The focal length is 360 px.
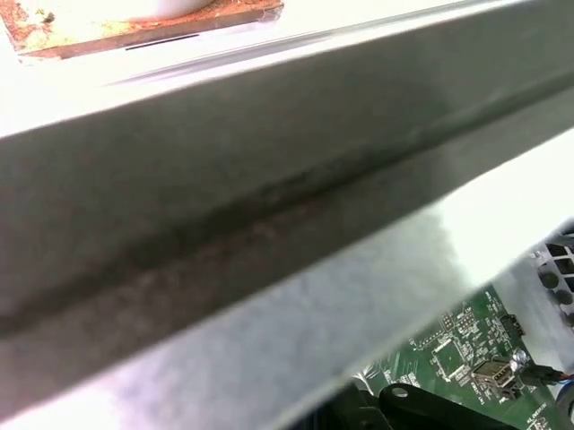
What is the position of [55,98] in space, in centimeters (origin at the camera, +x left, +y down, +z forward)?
(12.0, -6.2, 18.3)

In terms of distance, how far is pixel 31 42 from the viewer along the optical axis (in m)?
0.178

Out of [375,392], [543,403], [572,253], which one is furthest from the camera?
[572,253]

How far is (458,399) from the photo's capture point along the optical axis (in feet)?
0.617

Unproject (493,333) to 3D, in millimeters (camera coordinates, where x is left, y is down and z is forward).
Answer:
(-119, 66, 201)

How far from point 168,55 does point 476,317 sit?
0.767 ft

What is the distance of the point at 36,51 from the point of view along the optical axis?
0.178m

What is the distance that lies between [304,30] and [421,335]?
0.205 meters

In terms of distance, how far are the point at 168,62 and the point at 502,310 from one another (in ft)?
0.800

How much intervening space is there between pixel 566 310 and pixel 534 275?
0.032m

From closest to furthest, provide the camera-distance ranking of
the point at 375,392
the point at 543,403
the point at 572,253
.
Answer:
the point at 375,392 < the point at 543,403 < the point at 572,253

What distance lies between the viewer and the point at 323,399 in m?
0.142

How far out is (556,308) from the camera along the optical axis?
237 mm

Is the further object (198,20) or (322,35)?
(322,35)

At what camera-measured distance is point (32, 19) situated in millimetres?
181

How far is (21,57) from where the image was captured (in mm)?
177

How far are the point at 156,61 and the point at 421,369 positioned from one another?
22.4 centimetres

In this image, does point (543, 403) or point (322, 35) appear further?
point (322, 35)

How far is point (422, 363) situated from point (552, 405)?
89mm

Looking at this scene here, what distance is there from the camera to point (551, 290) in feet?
0.786

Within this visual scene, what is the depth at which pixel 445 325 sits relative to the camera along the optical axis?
0.633 feet

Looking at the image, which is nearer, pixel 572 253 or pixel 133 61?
pixel 133 61

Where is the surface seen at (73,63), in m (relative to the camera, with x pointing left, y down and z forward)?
(0.113, -0.084, 0.189)
